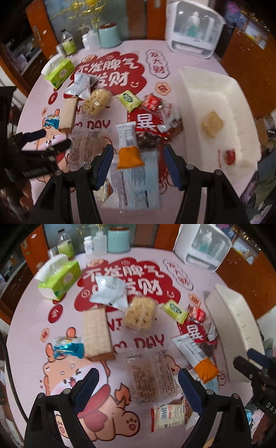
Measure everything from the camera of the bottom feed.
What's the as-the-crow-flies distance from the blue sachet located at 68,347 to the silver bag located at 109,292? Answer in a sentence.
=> The straight-line distance between the blue sachet located at 68,347 and the silver bag located at 109,292 is 5.6 inches.
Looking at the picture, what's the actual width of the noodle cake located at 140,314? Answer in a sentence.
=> The noodle cake located at 140,314 measures 2.5 inches across.
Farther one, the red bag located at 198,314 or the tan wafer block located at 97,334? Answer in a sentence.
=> Depth comparison of the red bag located at 198,314 and the tan wafer block located at 97,334: the farther is the red bag.
